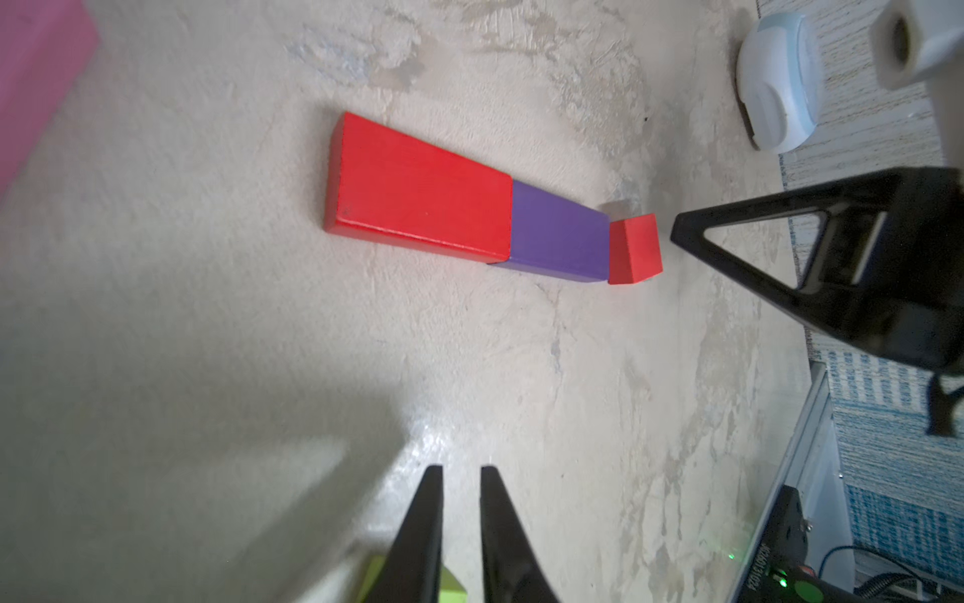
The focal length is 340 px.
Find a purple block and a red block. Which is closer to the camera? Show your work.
Purple block: at (560, 233), depth ≈ 13.8 cm
Red block: at (409, 195), depth ≈ 9.9 cm
Compare the depths: 9.9 < 13.8
Answer: red block
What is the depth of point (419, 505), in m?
0.077
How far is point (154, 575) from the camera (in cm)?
7.3
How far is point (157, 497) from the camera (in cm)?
7.4
